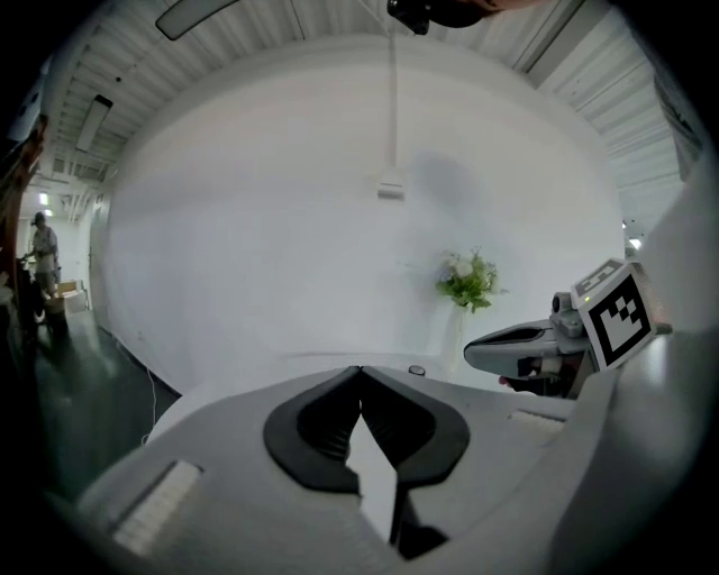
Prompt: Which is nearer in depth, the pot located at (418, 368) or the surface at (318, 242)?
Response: The pot located at (418, 368)

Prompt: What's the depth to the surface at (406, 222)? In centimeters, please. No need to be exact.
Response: About 53 centimetres

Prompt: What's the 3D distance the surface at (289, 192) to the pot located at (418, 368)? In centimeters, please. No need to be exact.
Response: About 73 centimetres

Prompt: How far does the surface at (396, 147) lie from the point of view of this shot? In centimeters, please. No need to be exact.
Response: About 50 centimetres

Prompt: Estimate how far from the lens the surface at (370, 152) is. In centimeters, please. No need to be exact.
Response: About 51 centimetres

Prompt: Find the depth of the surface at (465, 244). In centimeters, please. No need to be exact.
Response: About 52 centimetres

